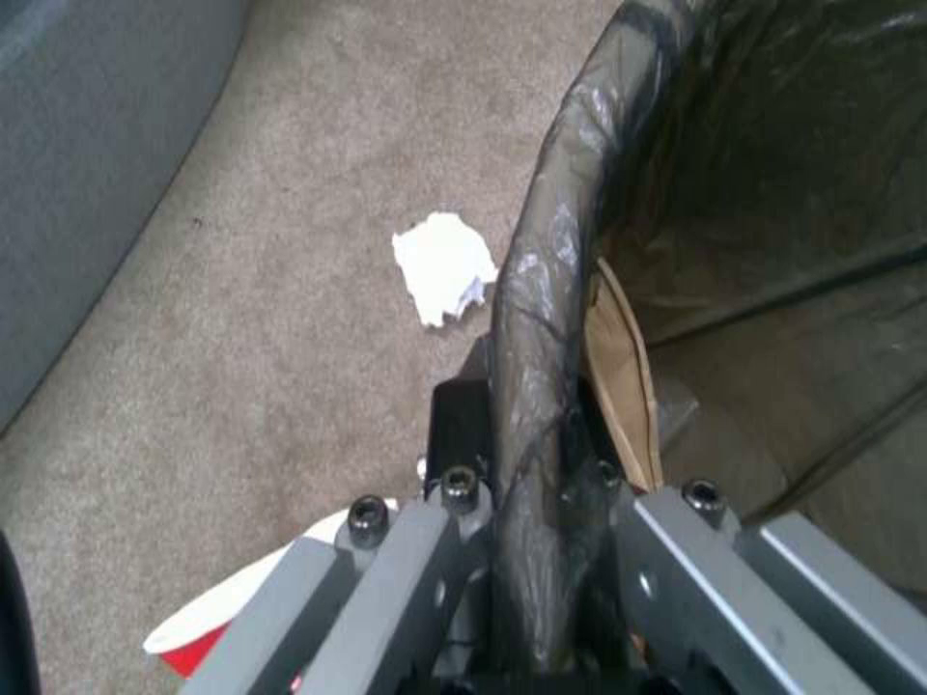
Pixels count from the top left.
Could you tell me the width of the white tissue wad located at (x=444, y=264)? 0.092 m
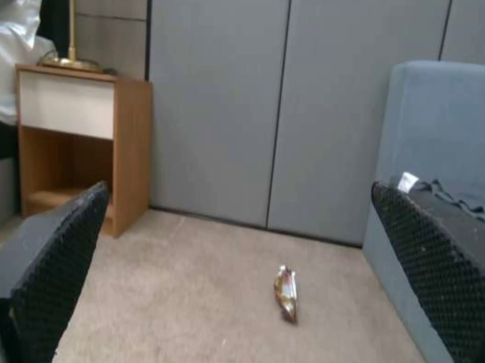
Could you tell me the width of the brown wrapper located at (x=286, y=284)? 0.064 m
